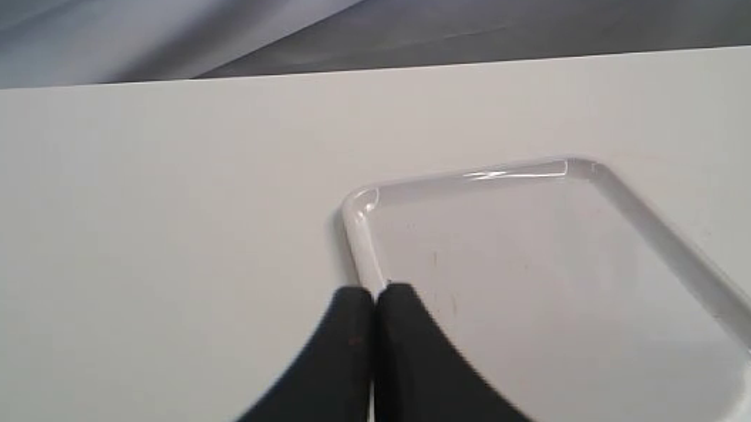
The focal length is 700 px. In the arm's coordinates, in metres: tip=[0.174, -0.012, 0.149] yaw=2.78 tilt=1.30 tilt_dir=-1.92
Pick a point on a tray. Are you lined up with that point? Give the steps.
Tray: pixel (603, 326)
Spot straight below the gripper: below the image
Error right in the image ≈ 0.116 m
Error up in the image ≈ 0.174 m
Image right, in the arm's axes = (cos(yaw), sin(yaw)) = (cos(2.78), sin(2.78)) = (-0.935, 0.354)
Image up, in the arm's axes = (-sin(yaw), cos(yaw)) = (-0.354, -0.935)
Move = error right × image right + error up × image up = 0.116 × (-0.935, 0.354) + 0.174 × (-0.354, -0.935) = (-0.170, -0.122) m
New position = tip + move = (0.174, -0.012) + (-0.170, -0.122) = (0.004, -0.134) m
Distance to move = √((-0.170)² + (-0.122)²) = 0.209 m
Lined up (within 0.02 m)? 0.209 ≥ 0.02, so no
